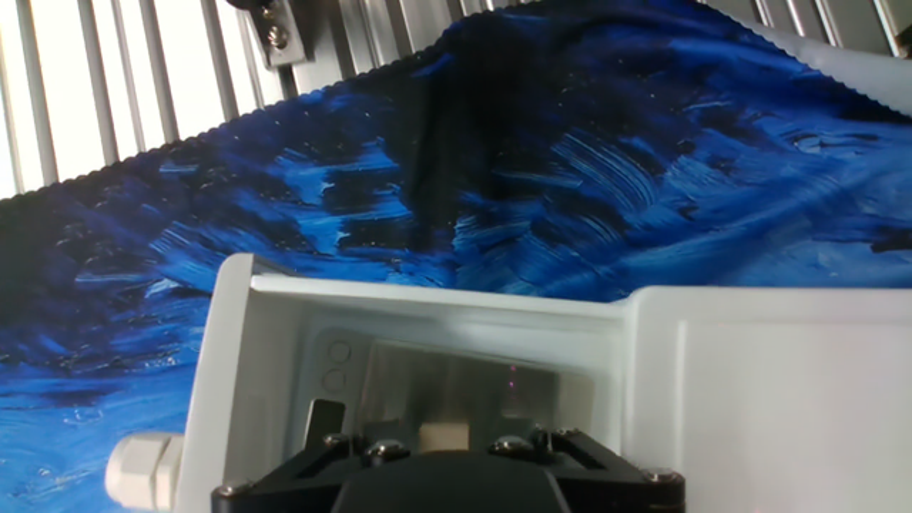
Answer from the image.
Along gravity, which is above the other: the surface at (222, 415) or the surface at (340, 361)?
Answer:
the surface at (222, 415)
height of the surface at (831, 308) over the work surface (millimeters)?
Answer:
199 mm
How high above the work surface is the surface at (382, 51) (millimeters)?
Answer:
0 mm
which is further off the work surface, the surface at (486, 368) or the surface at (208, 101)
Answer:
the surface at (486, 368)
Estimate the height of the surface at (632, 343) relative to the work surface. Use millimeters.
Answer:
193 mm
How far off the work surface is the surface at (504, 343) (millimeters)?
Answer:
112 mm
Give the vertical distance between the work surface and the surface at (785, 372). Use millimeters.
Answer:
198 mm
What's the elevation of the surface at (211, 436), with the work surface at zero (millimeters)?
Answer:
182 mm
